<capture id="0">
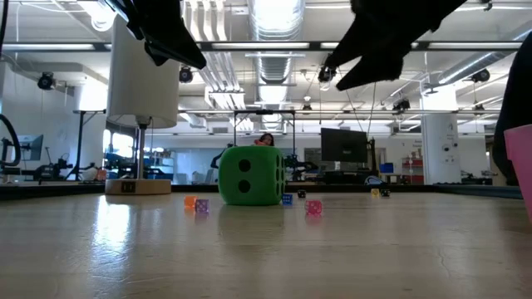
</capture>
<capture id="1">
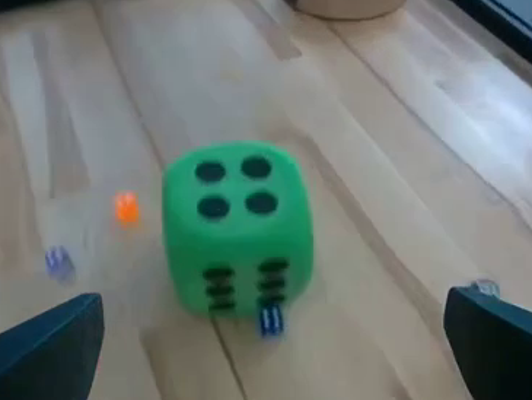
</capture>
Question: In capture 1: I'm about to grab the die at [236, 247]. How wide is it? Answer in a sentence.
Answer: For the die at [236, 247], the width is 77 millimetres.

